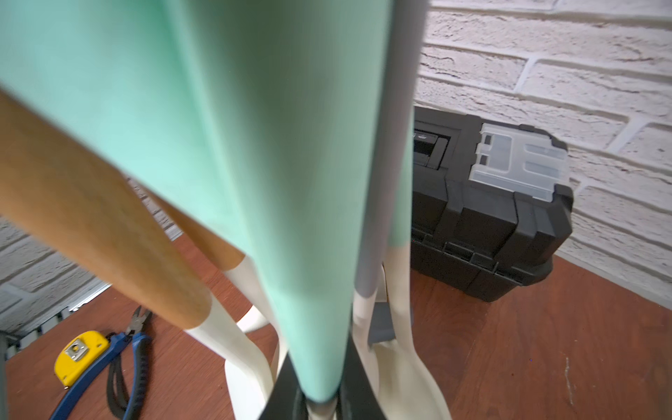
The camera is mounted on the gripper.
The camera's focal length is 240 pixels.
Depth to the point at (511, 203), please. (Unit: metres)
0.258
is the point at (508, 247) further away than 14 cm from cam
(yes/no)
Yes.
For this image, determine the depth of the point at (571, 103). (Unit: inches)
11.7
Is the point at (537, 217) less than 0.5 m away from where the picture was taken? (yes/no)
Yes.
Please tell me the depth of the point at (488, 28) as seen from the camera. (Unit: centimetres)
30.7
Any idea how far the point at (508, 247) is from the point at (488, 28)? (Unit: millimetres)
263
